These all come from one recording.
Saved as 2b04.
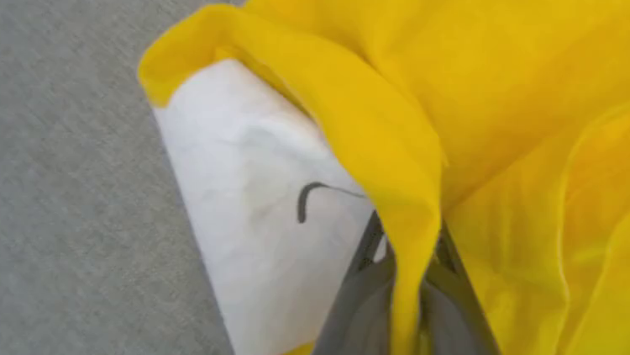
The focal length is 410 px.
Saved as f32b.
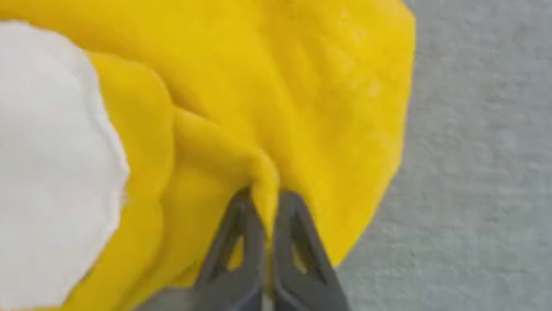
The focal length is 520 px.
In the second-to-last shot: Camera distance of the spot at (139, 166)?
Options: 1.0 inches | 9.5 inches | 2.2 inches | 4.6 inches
4.6 inches
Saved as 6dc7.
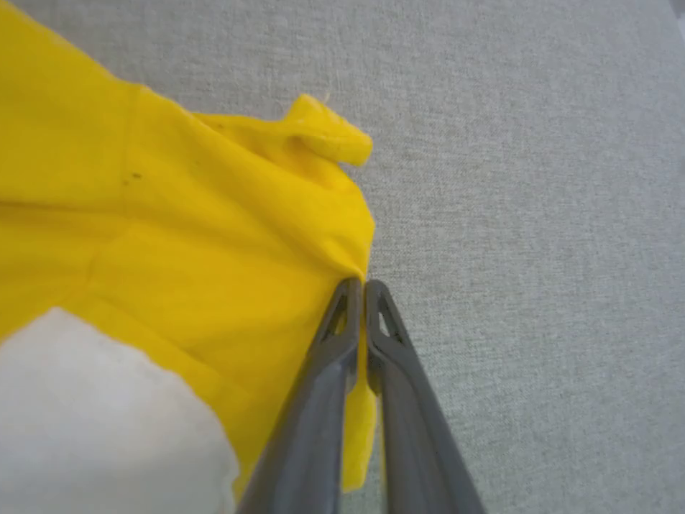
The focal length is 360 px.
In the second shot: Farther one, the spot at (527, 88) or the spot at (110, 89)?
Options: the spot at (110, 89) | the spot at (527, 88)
the spot at (527, 88)
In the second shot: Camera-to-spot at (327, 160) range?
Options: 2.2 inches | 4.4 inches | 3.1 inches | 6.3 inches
4.4 inches
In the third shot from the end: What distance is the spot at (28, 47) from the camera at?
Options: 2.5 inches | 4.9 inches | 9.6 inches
4.9 inches
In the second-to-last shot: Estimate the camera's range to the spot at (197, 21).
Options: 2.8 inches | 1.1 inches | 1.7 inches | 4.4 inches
4.4 inches
